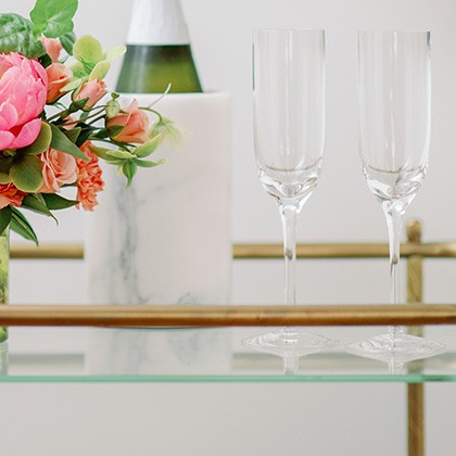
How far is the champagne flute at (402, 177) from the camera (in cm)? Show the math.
Edge pixels: (396, 29), (396, 366)
True span: about 25.7 cm
Span in the image = 366 - 29 = 337 px
Focal length: about 1980 px
Distance from the camera = focal length * true span / span in the image = 1980 * 25.7 / 337 = 151.0 cm
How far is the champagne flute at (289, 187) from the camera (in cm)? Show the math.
Edge pixels: (289, 28), (287, 356)
True span: about 25.0 cm
Span in the image = sqrt((289 - 287)^2 + (356 - 28)^2) = 328 px
Distance from the camera = focal length * true span / span in the image = 1980 * 25.0 / 328 = 150.9 cm
